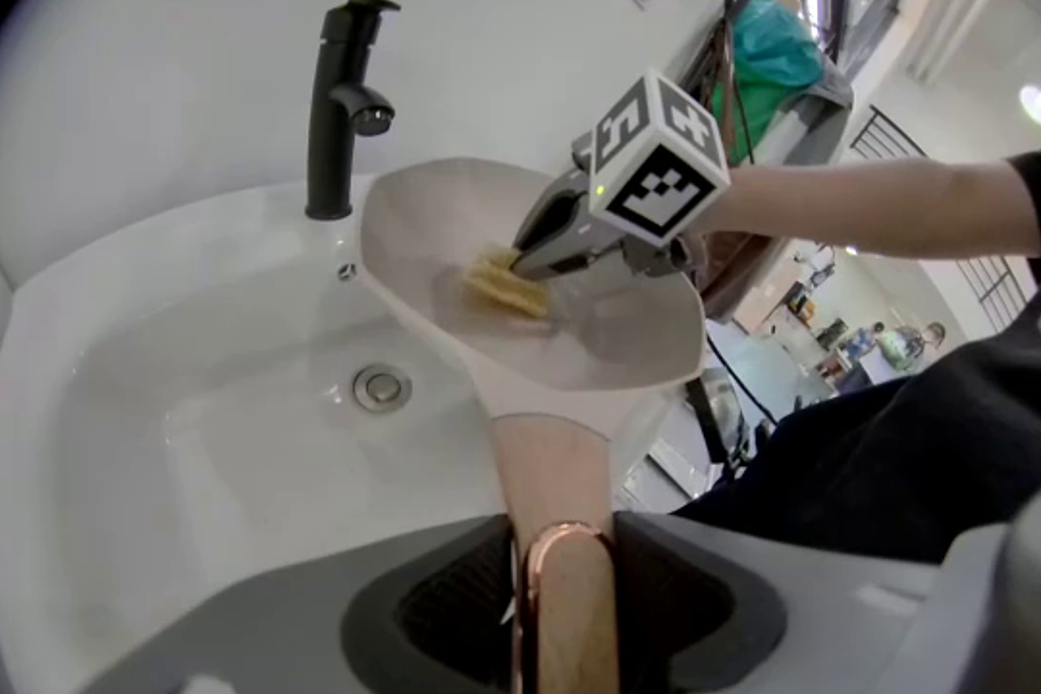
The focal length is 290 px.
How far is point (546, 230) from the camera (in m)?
0.260
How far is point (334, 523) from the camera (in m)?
0.201
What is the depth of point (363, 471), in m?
0.237
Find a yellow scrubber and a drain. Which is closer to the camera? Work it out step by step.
Yellow scrubber: at (494, 278), depth ≈ 26.2 cm
Drain: at (382, 388), depth ≈ 29.0 cm
Comparison: 26.2 < 29.0
Closer: yellow scrubber
